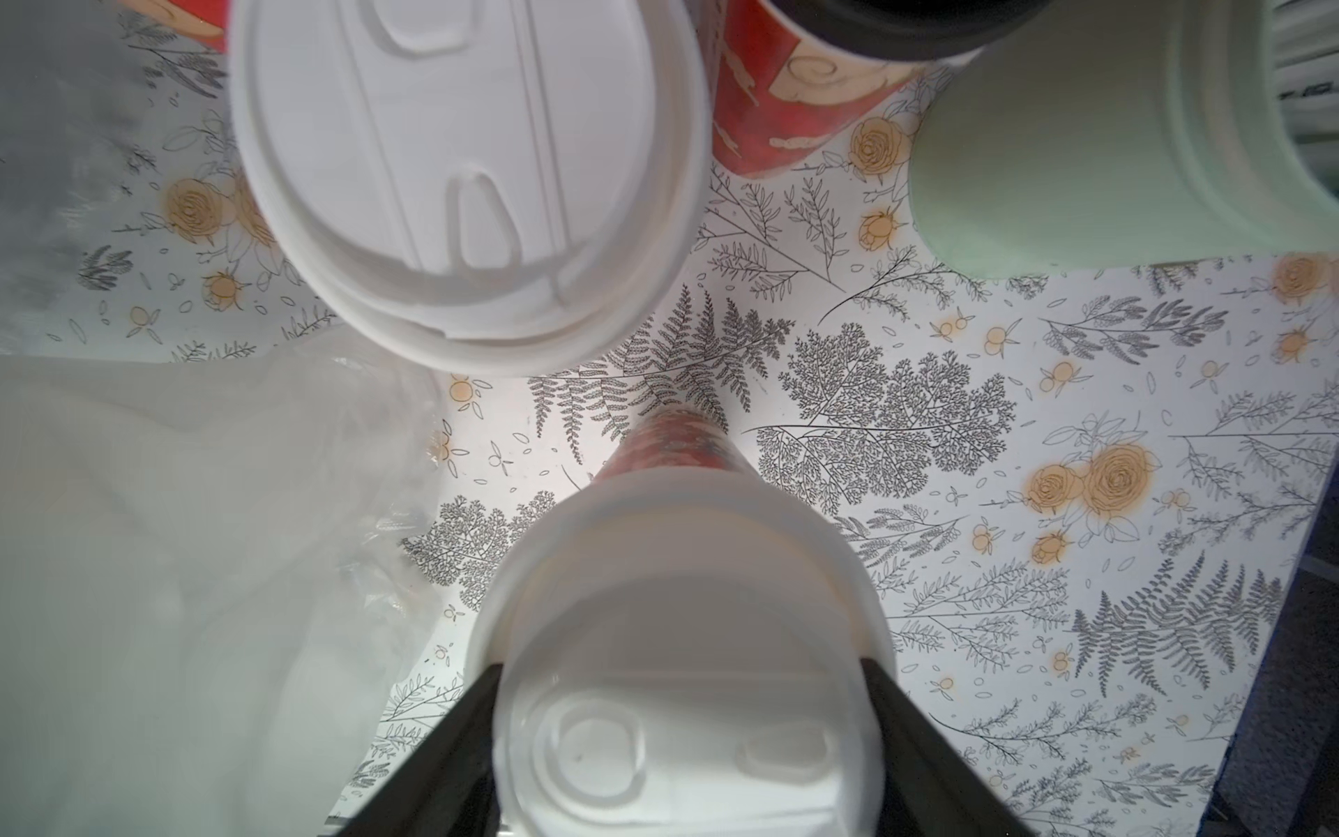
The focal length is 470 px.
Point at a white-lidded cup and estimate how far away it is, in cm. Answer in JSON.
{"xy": [476, 146], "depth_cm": 8.0}
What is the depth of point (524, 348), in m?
0.10
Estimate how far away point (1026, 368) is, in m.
0.28
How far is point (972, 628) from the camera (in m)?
0.31
